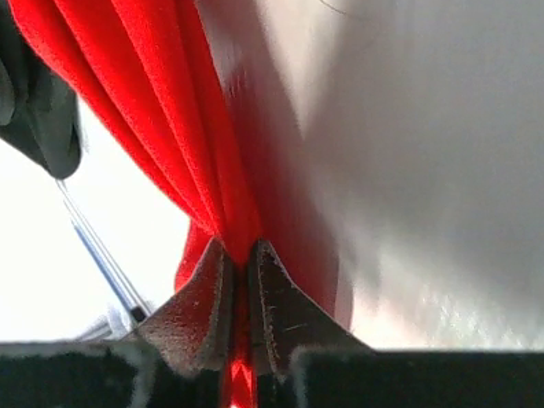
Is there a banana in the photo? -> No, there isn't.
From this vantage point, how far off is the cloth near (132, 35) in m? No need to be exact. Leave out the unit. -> 0.12
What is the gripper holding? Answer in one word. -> Cloth
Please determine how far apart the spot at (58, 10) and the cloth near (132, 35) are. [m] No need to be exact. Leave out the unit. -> 0.03
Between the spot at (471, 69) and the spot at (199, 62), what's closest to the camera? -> spot at (471, 69)
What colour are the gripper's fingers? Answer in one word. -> Black
